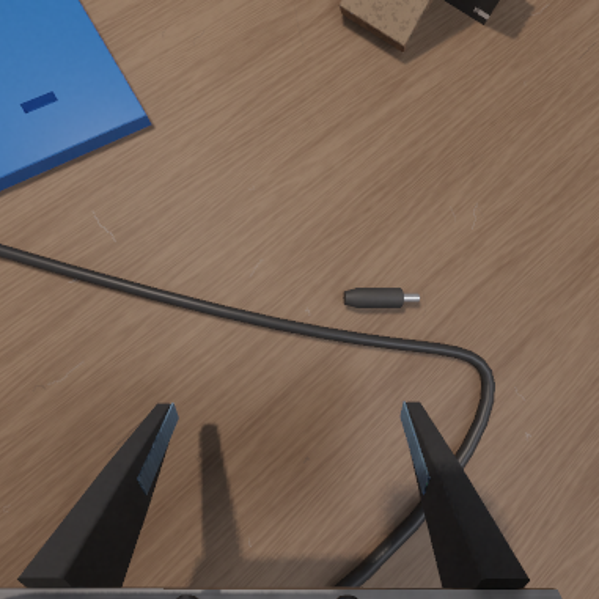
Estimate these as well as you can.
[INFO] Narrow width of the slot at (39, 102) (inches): 0.3 in
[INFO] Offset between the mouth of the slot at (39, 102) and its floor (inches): 0.2 in
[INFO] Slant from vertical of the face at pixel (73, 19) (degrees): 90 degrees
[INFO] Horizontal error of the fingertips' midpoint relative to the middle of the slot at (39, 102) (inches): 8.3 in
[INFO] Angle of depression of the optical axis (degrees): 79 degrees
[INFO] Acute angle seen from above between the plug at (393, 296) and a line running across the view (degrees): 1 degree
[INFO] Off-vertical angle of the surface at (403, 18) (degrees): 53 degrees
